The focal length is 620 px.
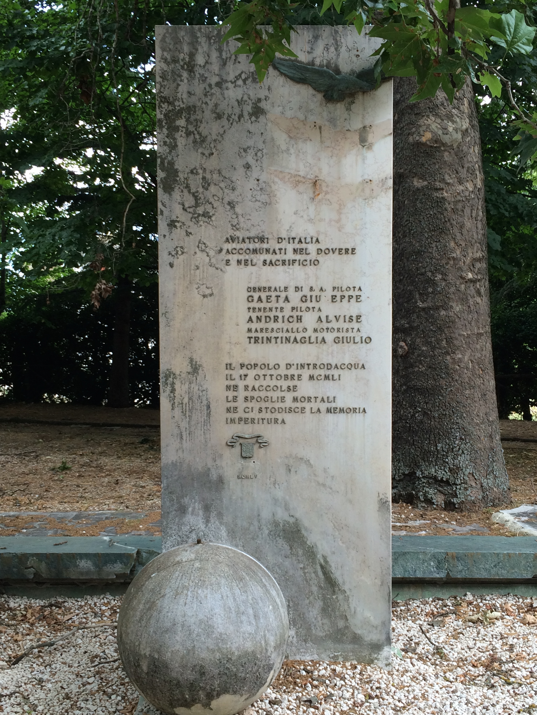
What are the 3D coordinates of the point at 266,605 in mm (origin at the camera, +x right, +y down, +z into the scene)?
(-9, 1153, 2879)

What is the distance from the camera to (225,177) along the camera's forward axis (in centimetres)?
344

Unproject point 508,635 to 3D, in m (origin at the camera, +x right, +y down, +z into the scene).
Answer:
(1.50, 1.73, 3.86)

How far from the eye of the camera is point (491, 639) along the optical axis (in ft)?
12.6

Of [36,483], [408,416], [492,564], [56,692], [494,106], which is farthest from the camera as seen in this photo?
[494,106]

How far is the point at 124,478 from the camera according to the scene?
7.33m

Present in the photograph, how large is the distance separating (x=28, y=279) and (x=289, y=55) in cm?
742

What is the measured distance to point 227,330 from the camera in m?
3.47

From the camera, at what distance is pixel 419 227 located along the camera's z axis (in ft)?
19.6

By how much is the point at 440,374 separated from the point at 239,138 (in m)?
3.28

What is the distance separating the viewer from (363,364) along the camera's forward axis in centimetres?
346

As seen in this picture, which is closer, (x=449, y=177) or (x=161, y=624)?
(x=161, y=624)

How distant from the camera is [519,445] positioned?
9703mm

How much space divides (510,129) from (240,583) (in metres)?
7.74

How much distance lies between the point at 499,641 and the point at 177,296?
2855 mm

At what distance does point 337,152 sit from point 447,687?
2972mm

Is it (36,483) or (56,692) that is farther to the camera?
(36,483)

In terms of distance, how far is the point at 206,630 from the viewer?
2705mm

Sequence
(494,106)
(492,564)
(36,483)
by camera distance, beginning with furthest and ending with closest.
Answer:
(494,106)
(36,483)
(492,564)

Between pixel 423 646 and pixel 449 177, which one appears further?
pixel 449 177

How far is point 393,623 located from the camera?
4062mm

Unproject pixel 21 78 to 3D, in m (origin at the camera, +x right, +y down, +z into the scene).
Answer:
(-3.42, -3.86, 8.60)

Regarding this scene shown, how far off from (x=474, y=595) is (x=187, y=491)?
7.38ft
